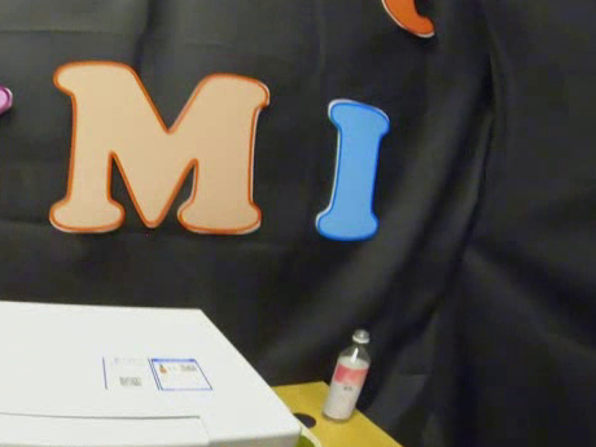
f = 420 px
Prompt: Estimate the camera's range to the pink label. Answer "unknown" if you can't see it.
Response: 65.9 centimeters

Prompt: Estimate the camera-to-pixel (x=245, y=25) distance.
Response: 66.9 centimeters

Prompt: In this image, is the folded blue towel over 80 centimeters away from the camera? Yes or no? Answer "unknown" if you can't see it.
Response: unknown

